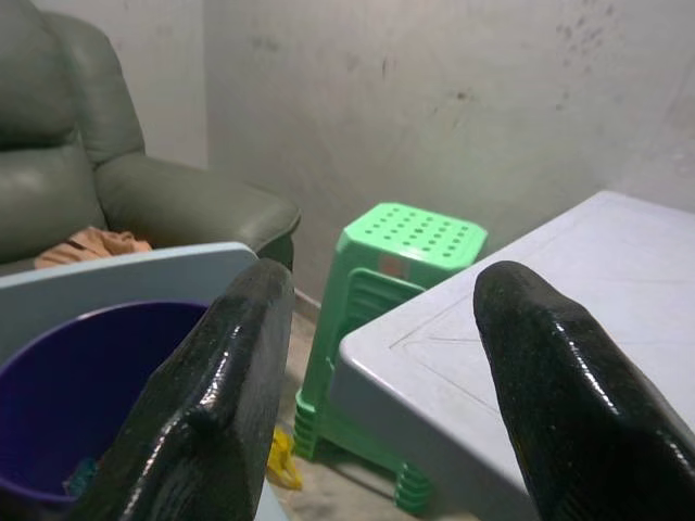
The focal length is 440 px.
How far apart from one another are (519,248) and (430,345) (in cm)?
25.1

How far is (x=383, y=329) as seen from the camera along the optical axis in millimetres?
303

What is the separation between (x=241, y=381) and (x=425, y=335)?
25.4 cm

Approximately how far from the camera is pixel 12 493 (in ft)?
1.16

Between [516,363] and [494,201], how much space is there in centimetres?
95.0

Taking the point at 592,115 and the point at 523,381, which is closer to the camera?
the point at 523,381

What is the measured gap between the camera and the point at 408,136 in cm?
106.5

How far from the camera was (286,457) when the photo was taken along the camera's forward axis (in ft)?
3.27

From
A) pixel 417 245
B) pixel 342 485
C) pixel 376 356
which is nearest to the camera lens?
pixel 376 356

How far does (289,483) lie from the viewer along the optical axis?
95.9 centimetres

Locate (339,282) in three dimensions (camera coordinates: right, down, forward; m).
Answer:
(-0.013, 0.055, 0.859)

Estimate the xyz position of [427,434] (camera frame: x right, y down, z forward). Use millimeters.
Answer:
(45, 99, 238)

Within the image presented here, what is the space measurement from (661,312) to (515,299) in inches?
15.82

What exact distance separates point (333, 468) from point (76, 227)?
822 mm

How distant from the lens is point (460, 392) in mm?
256

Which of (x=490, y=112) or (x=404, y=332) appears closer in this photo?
(x=404, y=332)

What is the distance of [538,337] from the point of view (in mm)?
71

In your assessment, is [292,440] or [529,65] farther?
[292,440]

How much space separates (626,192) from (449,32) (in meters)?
0.49

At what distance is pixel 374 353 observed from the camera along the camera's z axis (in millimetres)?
278

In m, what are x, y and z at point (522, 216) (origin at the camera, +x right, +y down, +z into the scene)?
(0.383, -0.083, 0.939)

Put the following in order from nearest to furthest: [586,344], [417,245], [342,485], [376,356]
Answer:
[586,344] → [376,356] → [417,245] → [342,485]

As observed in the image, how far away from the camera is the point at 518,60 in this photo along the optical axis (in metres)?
0.87
